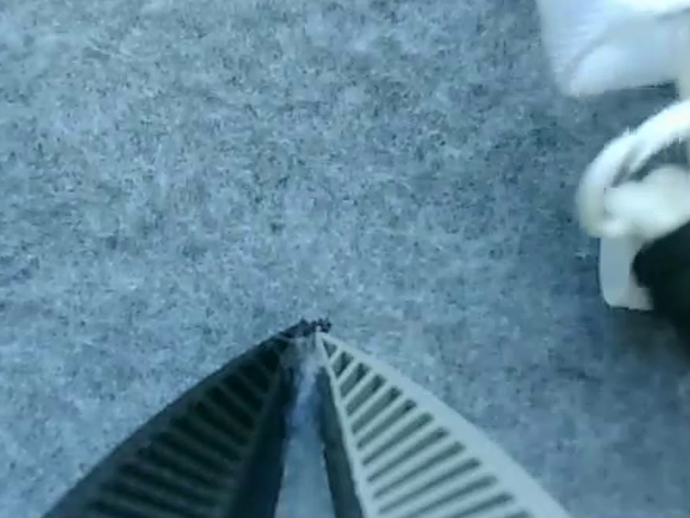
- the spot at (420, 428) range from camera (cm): 9.6
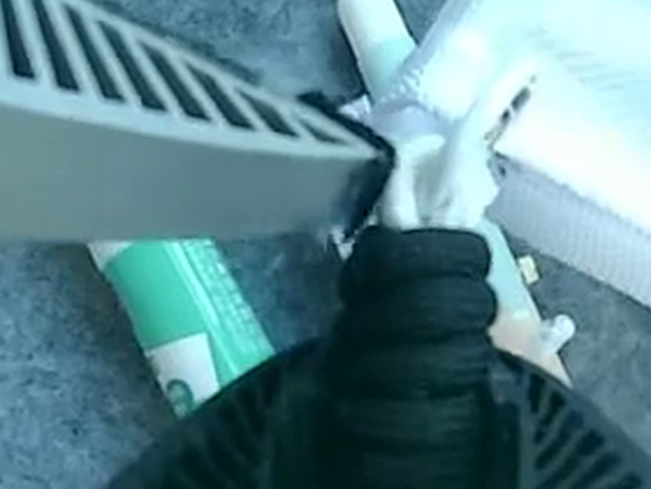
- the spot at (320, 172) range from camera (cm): 10.8
